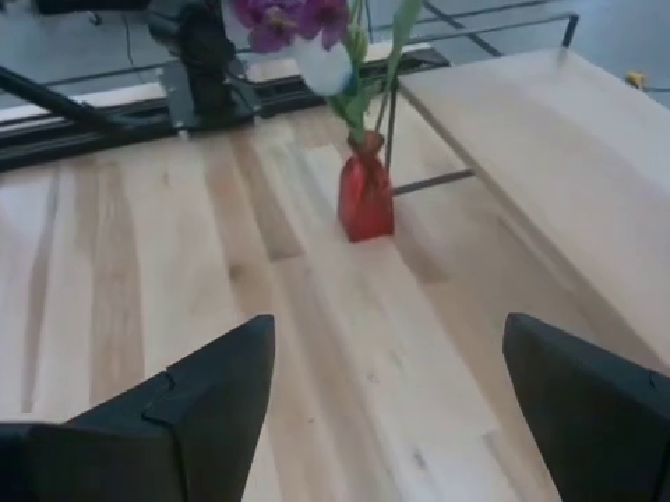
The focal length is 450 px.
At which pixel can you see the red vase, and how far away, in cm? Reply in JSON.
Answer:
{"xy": [367, 195], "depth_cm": 46.0}

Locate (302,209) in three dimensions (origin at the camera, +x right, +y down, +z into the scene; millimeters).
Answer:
(-38, -48, 530)

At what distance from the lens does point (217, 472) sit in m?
0.073

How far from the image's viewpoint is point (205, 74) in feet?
2.024

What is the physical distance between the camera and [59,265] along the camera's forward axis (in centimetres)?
48.6

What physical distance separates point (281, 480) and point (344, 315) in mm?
152

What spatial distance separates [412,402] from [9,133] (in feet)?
2.129

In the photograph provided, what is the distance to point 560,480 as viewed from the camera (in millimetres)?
83

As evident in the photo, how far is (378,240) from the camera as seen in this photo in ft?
1.611

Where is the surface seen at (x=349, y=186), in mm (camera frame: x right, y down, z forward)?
(15, -66, 462)

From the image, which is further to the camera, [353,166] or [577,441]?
[353,166]

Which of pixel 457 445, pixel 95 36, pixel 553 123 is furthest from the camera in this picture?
pixel 95 36

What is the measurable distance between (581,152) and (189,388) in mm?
360

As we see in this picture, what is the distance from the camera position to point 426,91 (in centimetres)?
41.6

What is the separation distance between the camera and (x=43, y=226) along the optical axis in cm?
52.9

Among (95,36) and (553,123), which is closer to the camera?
(553,123)

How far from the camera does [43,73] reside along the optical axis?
105.16 inches

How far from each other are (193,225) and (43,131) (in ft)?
0.985
